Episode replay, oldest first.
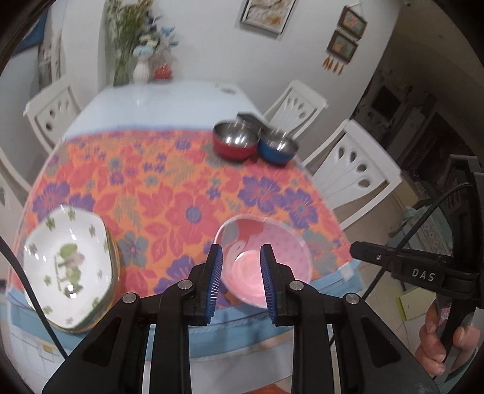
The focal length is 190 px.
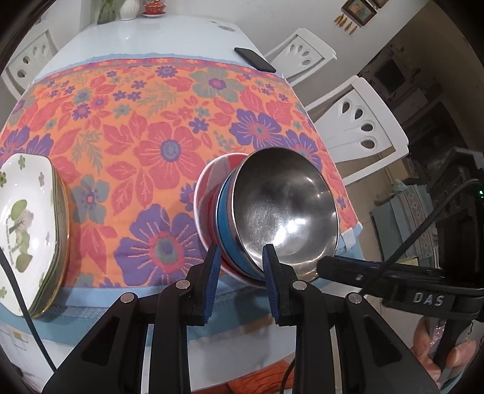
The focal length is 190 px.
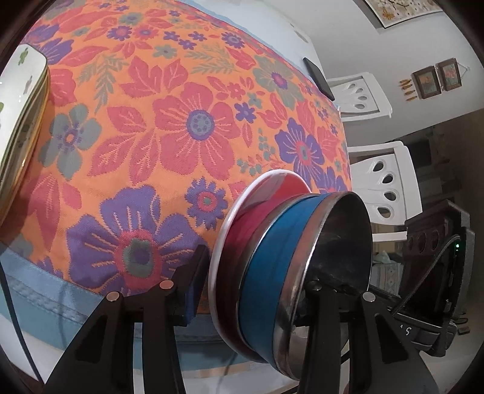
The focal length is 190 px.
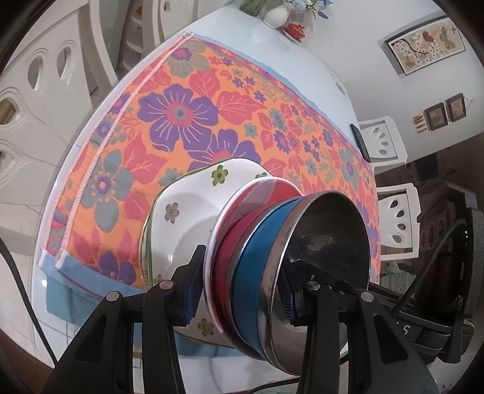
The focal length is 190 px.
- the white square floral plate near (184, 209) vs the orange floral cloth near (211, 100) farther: The orange floral cloth
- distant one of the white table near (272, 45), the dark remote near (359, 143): The dark remote
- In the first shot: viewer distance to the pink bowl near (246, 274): 286 millimeters
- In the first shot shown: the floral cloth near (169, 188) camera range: 357 millimeters
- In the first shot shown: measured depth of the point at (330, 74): 1019 millimeters
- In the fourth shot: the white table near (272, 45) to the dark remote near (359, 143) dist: 481 millimeters
